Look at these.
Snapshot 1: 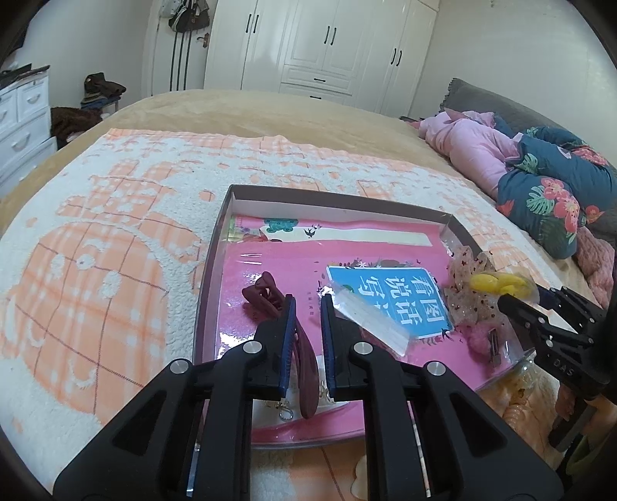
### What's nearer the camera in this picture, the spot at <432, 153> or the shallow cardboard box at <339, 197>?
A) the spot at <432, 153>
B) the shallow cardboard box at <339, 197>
B

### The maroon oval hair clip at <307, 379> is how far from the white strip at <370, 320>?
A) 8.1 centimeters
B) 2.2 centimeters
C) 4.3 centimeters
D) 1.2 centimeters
A

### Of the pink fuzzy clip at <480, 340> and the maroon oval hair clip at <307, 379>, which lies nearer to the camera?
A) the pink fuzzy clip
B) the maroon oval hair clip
B

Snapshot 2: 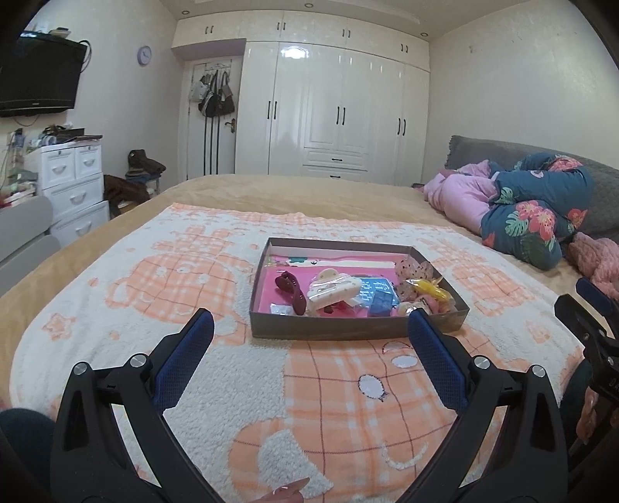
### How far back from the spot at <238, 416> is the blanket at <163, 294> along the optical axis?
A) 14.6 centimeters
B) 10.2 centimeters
A

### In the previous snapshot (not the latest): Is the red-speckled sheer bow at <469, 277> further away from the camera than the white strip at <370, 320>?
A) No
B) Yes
B

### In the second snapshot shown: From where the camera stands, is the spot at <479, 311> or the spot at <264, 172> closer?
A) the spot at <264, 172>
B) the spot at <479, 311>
B

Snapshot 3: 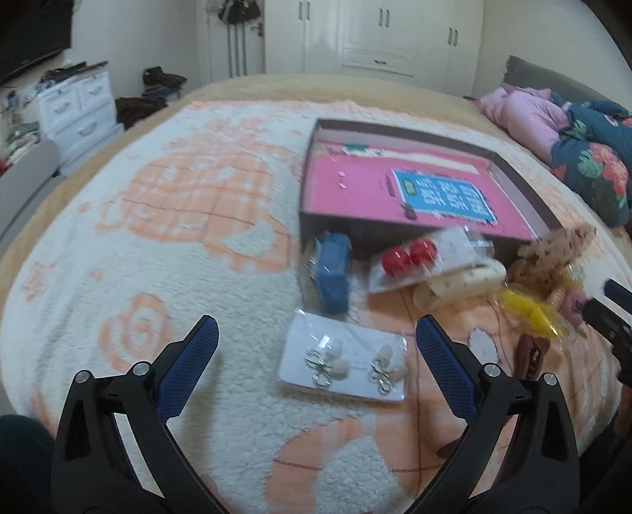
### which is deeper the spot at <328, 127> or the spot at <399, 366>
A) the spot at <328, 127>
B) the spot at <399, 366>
A

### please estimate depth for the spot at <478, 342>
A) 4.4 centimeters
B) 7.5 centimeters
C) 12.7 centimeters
C

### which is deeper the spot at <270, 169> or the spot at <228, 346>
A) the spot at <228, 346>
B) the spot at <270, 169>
B

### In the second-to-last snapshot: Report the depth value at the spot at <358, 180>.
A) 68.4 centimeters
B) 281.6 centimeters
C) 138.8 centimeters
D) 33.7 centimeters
B

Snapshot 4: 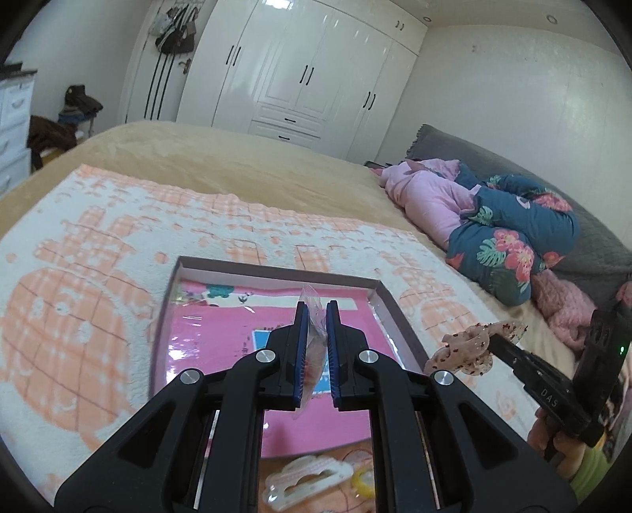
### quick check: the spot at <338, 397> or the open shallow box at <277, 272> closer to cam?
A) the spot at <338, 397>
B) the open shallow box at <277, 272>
A

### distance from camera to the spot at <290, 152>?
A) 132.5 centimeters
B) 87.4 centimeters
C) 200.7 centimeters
A

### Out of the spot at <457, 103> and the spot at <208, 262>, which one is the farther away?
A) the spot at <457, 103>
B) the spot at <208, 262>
A

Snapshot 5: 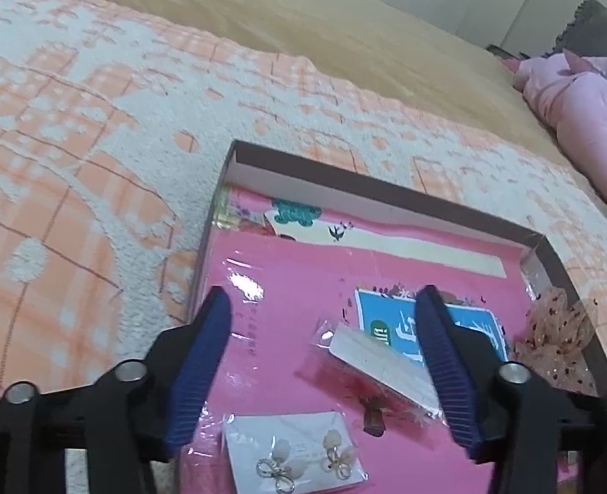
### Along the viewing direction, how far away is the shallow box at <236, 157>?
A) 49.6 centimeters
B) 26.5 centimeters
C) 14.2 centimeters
B

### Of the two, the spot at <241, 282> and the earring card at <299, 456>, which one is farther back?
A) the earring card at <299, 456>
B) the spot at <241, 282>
B

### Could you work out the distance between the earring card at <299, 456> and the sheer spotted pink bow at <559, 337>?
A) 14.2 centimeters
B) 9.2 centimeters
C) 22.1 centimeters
C

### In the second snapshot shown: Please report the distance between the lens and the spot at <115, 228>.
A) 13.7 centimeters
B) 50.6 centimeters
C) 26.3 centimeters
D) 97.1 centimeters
B

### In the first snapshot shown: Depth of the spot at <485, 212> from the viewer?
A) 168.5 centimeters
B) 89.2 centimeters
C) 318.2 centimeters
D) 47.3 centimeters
D

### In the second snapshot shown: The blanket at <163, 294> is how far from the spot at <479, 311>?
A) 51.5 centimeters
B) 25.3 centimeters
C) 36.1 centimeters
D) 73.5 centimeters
A

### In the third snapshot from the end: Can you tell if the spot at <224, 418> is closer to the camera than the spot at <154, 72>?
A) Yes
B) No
A

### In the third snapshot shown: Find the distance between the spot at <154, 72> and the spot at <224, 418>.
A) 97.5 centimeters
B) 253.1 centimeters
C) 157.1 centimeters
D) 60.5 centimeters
B

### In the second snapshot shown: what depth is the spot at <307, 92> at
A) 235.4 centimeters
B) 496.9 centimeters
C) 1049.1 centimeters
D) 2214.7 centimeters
A

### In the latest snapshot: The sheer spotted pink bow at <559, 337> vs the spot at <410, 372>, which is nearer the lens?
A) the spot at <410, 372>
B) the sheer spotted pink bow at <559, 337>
A

